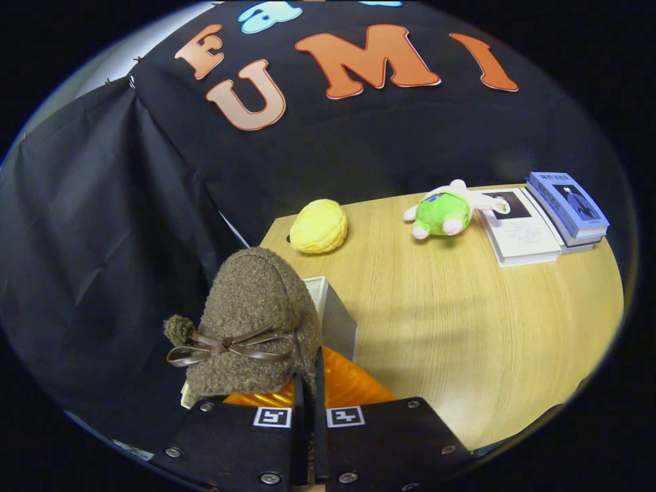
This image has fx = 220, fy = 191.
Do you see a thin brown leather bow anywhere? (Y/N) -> Y
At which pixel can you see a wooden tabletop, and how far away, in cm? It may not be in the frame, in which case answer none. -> 467,342, 29 cm
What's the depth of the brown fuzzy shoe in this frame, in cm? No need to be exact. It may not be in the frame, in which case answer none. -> roughly 12 cm
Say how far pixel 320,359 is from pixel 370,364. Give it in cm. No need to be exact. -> roughly 27 cm
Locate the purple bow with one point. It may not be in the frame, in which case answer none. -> none
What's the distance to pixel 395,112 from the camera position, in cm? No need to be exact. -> roughly 54 cm
